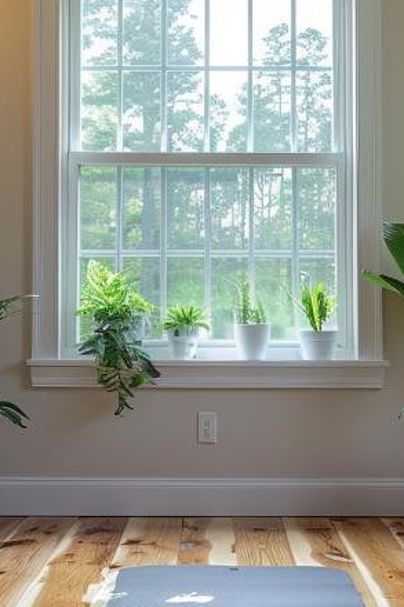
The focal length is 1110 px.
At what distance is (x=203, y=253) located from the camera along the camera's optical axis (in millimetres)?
4477

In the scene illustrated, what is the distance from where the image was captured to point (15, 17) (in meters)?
4.37

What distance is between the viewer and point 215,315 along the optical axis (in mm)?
4469

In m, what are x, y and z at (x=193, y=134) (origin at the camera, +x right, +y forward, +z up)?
(-0.03, 4.50, 0.69)

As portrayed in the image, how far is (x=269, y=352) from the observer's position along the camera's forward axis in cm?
441

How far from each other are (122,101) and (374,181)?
107 centimetres

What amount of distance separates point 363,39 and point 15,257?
1609mm

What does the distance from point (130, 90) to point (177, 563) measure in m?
1.98

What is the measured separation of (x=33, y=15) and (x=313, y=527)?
225 cm

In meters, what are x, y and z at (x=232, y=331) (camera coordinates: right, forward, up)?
(0.12, 4.44, -0.11)

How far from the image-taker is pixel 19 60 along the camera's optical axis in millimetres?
4358

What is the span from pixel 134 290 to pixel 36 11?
3.80ft

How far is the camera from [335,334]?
170 inches

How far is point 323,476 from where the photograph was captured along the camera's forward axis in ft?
14.2

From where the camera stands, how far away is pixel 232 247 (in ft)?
14.7

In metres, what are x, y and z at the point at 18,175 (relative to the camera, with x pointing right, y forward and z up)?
(-0.72, 4.35, 0.50)

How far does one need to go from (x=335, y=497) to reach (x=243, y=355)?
657 millimetres

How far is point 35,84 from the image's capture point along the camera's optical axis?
14.2ft
